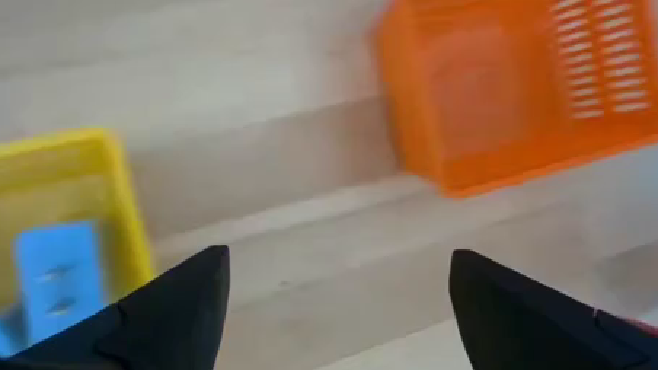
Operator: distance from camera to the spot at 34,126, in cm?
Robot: The spot at 34,126 sits about 21.5 centimeters away.
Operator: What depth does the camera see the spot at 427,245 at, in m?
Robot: 0.287 meters or so.
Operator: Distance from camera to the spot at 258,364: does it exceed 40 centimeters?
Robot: No
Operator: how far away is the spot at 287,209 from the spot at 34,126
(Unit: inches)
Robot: It's about 5.2 inches.
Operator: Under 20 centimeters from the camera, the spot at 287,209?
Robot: No
